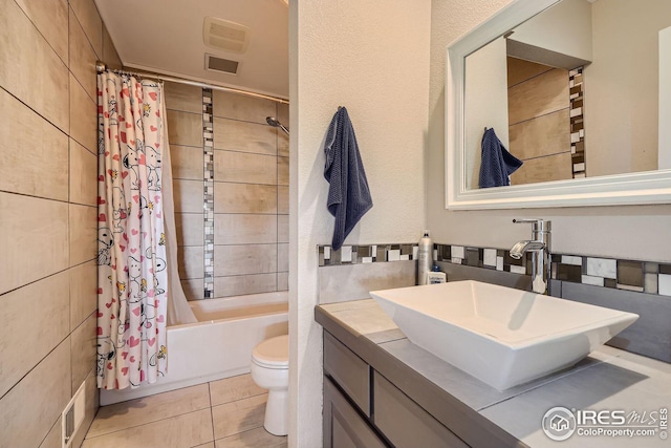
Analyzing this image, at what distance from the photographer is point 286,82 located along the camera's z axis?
8.77 feet

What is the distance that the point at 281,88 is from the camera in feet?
9.12

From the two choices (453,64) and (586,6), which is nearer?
(586,6)

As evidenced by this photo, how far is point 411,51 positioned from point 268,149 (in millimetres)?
1898

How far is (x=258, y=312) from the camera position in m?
2.82

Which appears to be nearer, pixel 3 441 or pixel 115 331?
pixel 3 441

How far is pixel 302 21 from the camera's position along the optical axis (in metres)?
1.09

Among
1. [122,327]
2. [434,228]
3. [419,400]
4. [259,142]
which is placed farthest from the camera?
[259,142]

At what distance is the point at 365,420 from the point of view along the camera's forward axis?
2.73 ft

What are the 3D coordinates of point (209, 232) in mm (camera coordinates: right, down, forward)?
(-1153, 77, 2672)

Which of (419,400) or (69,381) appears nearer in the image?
(419,400)

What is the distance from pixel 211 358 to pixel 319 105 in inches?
74.0

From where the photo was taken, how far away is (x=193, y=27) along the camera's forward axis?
188cm

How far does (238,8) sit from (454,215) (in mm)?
1697

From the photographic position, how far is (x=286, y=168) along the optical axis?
304 cm

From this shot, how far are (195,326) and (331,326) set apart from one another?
1.43m

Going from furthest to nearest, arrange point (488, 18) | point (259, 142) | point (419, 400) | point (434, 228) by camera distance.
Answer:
point (259, 142)
point (434, 228)
point (488, 18)
point (419, 400)

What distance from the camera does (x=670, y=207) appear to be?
2.22 ft

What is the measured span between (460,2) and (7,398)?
2113 millimetres

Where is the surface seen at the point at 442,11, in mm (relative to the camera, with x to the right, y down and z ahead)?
(471, -934, 1284)

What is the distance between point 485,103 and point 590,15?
1.17ft

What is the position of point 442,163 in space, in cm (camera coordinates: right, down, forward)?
(47, -27, 129)

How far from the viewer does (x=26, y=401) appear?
998 mm
